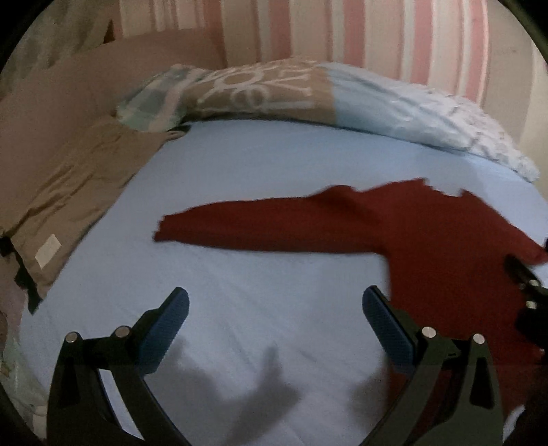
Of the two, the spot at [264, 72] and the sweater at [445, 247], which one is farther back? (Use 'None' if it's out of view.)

The spot at [264, 72], it's more distant.

